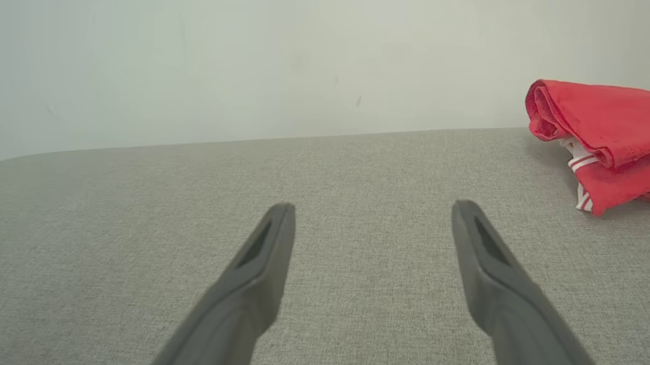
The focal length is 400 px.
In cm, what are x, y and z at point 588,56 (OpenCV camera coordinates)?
(39.0, -19.0, 54.3)

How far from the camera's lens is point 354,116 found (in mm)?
670

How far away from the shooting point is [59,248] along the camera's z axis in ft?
1.14

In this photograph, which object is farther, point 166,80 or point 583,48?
point 166,80

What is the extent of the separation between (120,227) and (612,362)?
1.203 feet

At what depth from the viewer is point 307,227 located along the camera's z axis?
12.28 inches

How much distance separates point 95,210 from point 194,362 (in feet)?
1.24

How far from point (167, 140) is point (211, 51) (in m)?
0.19

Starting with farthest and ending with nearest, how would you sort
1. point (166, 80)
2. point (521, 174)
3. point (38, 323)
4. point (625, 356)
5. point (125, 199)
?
point (166, 80) > point (125, 199) > point (521, 174) > point (38, 323) > point (625, 356)

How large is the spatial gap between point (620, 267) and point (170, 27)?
0.69 m

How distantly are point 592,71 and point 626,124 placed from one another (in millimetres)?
349

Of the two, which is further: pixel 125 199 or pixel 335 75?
pixel 335 75

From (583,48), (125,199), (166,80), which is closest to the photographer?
(125,199)

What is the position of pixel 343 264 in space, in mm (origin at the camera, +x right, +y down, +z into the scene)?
(13, 56, 267)

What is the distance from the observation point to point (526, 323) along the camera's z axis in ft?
0.22

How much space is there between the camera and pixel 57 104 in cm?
79.0

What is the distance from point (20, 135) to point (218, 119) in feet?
1.34

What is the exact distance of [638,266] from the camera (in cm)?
21.7

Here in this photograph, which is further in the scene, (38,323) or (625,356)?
(38,323)

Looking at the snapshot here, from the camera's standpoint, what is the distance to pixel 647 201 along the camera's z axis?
0.27m

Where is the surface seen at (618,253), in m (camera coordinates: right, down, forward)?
(0.191, 0.046, 0.230)

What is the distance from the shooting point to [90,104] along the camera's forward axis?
0.78 metres

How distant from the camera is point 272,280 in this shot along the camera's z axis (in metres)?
0.09
